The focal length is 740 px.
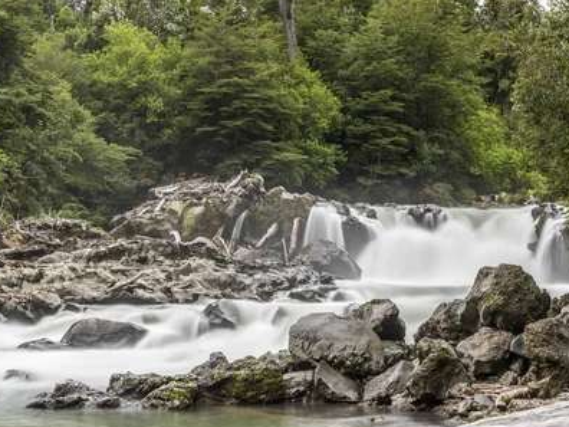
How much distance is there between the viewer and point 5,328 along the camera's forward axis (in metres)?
15.5

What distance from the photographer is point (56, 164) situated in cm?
2652

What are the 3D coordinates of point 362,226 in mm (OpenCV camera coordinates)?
(2670, 439, 25122)

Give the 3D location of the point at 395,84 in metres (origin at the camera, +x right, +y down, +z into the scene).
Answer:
(5.51, -6.40, 36.39)

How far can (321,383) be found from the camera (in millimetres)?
10131

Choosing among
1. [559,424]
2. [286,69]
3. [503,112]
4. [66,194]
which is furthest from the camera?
[503,112]

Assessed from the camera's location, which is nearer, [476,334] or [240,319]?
[476,334]

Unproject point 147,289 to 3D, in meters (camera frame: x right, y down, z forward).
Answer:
(-3.27, 1.81, 17.68)

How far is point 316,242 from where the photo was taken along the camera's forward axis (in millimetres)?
23543

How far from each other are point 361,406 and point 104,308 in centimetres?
888

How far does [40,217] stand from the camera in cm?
2418

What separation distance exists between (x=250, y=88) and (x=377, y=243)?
10285 millimetres

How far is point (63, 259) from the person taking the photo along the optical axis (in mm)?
20186

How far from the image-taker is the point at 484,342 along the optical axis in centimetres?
1050

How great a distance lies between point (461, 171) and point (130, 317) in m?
26.1

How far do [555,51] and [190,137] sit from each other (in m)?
22.5

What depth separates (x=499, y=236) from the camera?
24.3m

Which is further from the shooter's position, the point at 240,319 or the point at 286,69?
the point at 286,69

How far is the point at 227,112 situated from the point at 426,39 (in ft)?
35.5

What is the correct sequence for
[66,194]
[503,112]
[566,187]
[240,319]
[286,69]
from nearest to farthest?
1. [566,187]
2. [240,319]
3. [66,194]
4. [286,69]
5. [503,112]

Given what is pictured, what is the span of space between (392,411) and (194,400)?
2.64 meters

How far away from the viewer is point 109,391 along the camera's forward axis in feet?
33.9

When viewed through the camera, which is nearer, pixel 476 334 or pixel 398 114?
pixel 476 334
